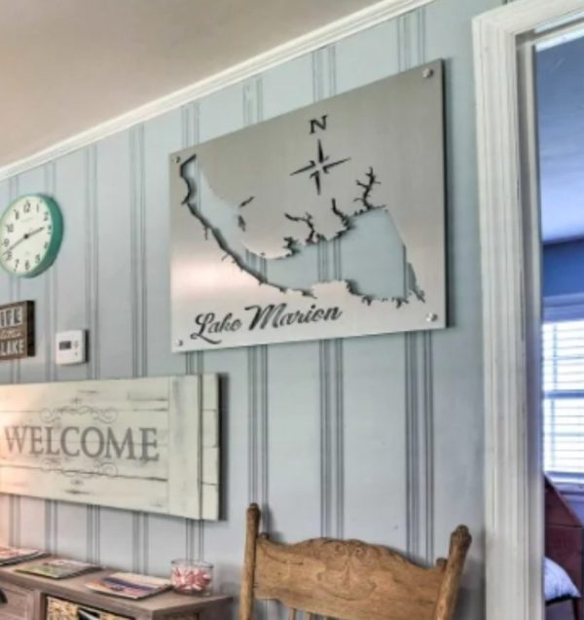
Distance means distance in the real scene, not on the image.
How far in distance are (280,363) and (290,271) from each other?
0.24 m

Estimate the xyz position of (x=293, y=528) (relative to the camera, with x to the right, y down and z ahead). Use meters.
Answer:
(0.00, 0.53, 1.94)

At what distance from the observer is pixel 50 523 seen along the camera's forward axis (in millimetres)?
2629

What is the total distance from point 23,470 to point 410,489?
1.50 meters

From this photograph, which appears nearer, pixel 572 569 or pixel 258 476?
pixel 258 476

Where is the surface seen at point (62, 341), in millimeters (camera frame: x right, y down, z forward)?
(-759, 103, 2629)

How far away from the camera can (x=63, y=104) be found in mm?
2389

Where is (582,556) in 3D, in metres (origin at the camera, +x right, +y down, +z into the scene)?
(1.42, 1.20, 3.88)

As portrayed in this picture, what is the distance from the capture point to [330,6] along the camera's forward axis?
6.03 ft

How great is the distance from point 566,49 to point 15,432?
82.5 inches

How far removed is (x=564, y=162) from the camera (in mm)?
2975

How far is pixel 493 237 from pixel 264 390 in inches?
28.8

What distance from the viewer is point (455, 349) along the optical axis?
1691mm

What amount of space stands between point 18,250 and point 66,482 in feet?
2.83

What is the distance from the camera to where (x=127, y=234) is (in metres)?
2.47

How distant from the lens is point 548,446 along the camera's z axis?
15.4 feet

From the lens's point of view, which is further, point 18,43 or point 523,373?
point 18,43

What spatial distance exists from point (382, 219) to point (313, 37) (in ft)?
1.70

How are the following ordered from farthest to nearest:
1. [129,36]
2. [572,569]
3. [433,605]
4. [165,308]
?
[572,569]
[165,308]
[129,36]
[433,605]

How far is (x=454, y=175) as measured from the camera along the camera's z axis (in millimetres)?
1717

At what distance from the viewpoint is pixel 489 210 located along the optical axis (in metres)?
1.64

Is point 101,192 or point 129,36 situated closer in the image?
point 129,36

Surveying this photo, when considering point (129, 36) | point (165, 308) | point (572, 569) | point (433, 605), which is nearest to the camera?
point (433, 605)
